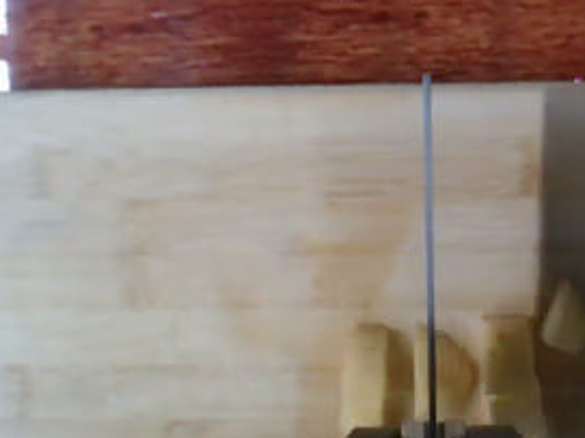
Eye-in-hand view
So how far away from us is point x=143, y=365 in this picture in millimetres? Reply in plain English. About 257 mm.
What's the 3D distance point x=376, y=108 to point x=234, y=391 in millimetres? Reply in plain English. Approximately 79 mm.
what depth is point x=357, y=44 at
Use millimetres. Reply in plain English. Its depth is about 249 mm.
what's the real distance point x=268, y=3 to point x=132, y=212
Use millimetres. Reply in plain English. Straight line: 63 mm.
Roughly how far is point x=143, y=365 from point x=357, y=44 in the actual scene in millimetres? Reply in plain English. That's roughly 97 mm.
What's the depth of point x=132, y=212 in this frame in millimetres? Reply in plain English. 253 mm from the camera.
